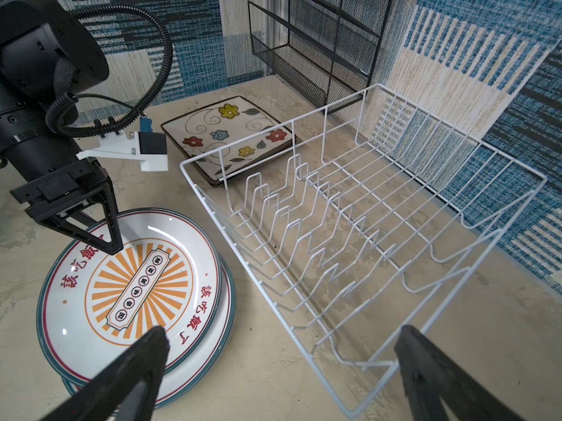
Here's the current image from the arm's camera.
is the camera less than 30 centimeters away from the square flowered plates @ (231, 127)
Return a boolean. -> false
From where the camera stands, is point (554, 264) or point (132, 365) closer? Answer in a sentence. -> Out of point (554, 264) and point (132, 365), closest to the camera is point (132, 365).
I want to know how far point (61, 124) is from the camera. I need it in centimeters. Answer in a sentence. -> The range from the camera to point (61, 124) is 23.6 centimeters.
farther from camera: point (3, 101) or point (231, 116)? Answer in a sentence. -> Comparing how far point (3, 101) and point (231, 116) are from the camera, the farther is point (231, 116).
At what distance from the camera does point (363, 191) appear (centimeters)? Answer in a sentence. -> The z-distance from the camera to point (363, 191) is 47.7 centimeters.
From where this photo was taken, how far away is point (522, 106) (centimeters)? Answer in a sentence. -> The estimated depth of point (522, 106) from the camera is 35.0 centimeters.
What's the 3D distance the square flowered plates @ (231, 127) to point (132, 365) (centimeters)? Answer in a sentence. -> Measured point to point, the square flowered plates @ (231, 127) and point (132, 365) are 50.9 centimeters apart.
